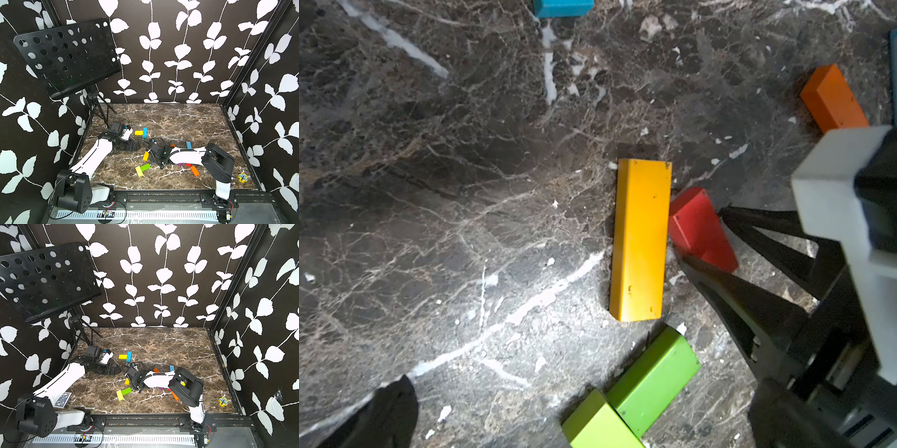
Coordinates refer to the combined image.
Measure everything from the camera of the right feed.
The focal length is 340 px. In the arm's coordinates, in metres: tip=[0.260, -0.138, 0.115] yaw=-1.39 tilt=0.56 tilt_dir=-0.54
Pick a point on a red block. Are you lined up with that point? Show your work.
Red block: pixel (693, 221)
Going straight down, the gripper lands at: (506, 288)
Offset right in the picture ≈ 0.114 m
Offset up in the picture ≈ 0.031 m
Picture right, in the arm's axes = (cos(yaw), sin(yaw)) = (cos(-1.39), sin(-1.39)) = (0.180, -0.984)
Picture up, in the arm's axes = (-sin(yaw), cos(yaw)) = (0.984, 0.180)
Move = offset right * picture right + offset up * picture up = 0.114 * (0.180, -0.984) + 0.031 * (0.984, 0.180) = (0.051, -0.107) m
Goal = tip + move = (0.260, -0.138) + (0.051, -0.107) = (0.311, -0.245) m
Distance to move = sqrt(0.051^2 + (-0.107)^2) = 0.119 m
Lined up (within 0.02 m)? 0.119 >= 0.02, so no
